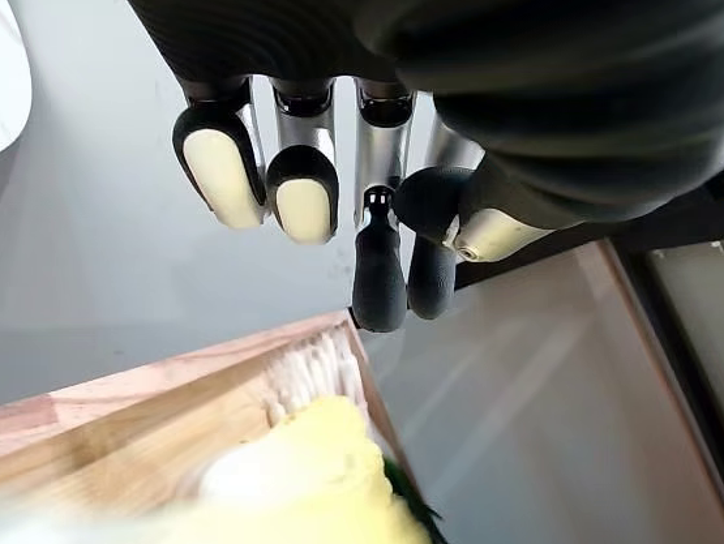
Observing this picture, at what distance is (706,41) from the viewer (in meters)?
0.047

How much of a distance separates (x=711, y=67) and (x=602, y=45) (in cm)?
1.3

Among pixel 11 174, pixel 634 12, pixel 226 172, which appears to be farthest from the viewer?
pixel 11 174

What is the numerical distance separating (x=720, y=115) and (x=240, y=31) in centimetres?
7.7

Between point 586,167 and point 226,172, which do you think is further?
point 226,172

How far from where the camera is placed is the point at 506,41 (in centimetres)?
5.3

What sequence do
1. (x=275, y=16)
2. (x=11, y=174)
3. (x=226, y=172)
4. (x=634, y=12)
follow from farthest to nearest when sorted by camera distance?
(x=11, y=174) → (x=226, y=172) → (x=275, y=16) → (x=634, y=12)

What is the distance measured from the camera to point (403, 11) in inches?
2.24

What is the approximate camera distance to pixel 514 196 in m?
0.081

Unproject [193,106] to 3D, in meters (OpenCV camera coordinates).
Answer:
(-0.041, -0.040, 0.098)

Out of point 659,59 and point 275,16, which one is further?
point 275,16

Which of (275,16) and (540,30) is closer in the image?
(540,30)

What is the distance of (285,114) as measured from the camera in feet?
0.370

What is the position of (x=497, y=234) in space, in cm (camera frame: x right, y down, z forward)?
(3.1, -0.8, 9.1)

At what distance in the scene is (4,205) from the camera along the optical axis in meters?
0.475

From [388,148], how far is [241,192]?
48 mm

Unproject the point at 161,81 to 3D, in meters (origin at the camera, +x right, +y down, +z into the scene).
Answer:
(-0.284, -0.267, 0.573)

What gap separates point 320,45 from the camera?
0.259ft

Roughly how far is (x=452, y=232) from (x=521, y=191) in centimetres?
3.0

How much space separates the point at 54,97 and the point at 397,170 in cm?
60.9

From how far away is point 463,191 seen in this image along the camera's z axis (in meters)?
0.102

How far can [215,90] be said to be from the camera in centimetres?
9.7

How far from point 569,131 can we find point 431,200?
0.056 m
